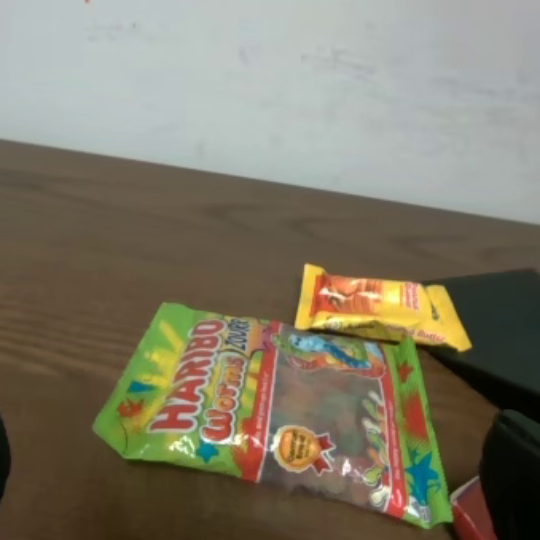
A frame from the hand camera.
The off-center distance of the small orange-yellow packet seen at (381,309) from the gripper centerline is 4 in right.
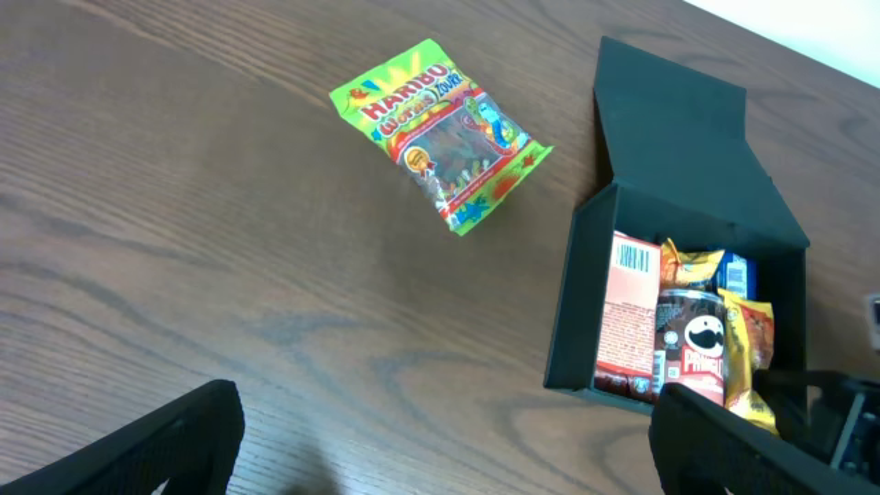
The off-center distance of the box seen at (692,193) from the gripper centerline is 9 in right.
